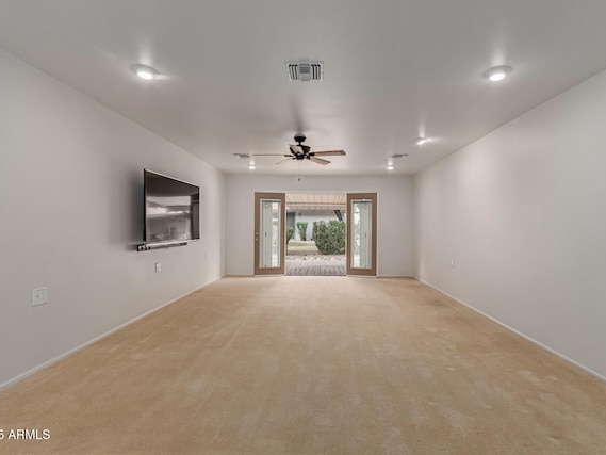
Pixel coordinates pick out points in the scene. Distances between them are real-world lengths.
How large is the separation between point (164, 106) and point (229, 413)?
308 centimetres

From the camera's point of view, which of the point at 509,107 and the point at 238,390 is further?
the point at 509,107

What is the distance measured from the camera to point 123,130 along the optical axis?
156 inches

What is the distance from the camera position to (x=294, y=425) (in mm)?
2013

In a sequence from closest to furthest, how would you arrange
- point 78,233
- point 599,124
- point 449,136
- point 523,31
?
point 523,31 < point 599,124 < point 78,233 < point 449,136

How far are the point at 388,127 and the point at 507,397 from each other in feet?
10.4

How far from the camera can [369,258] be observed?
8080mm

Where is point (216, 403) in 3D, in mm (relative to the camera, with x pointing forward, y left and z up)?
(2282, 600, -1232)

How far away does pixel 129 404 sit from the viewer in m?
2.28

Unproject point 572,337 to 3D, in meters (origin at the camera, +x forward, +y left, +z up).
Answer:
(2.84, -2.46, -1.00)

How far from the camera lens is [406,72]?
2.69m

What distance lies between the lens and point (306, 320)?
4259 millimetres

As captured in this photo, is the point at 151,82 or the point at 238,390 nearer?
the point at 238,390

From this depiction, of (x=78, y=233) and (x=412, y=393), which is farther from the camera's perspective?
(x=78, y=233)

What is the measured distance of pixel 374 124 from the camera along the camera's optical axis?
4018 mm

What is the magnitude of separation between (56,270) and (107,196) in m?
1.00

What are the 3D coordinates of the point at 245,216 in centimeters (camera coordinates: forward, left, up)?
(811, 142, 27)

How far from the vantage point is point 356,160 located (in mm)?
6140

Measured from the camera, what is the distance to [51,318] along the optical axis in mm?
2950

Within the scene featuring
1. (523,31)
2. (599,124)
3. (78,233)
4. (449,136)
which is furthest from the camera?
(449,136)

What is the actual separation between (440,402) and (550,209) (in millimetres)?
2260

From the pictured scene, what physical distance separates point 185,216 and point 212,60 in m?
3.22

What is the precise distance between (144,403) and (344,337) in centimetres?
204
